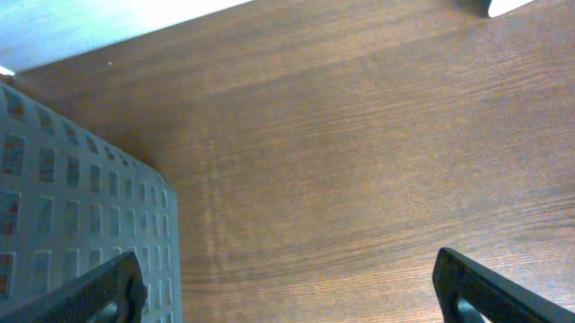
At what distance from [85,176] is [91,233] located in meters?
0.046

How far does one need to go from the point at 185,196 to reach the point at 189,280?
11.1cm

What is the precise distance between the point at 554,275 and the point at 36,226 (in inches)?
18.04

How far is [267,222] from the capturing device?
1.249 ft

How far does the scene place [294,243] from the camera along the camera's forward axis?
36.7 centimetres

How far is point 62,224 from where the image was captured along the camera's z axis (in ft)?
0.676

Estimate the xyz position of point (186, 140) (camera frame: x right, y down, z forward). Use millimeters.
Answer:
(-148, -31, 436)

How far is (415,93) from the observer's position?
38.3 cm

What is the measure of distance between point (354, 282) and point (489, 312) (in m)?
0.292

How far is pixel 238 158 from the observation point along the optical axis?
0.411 metres

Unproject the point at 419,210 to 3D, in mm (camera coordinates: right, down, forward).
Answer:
(155, 58, 347)

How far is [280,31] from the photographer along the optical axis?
450 mm

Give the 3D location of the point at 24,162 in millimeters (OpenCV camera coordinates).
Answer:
(-163, 1, 183)

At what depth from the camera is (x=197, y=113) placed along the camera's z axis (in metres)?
0.443

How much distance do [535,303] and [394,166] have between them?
0.312m

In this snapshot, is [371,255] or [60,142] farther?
[371,255]

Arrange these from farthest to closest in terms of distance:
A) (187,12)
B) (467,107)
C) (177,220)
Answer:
(187,12)
(177,220)
(467,107)

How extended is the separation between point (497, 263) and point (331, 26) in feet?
1.210

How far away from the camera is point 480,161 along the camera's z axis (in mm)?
347

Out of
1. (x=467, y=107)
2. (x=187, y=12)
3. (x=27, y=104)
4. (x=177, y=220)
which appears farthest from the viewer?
(x=187, y=12)

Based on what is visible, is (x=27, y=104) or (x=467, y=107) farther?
(x=467, y=107)

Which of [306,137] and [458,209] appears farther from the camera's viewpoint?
[306,137]

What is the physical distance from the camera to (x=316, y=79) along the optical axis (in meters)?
0.417
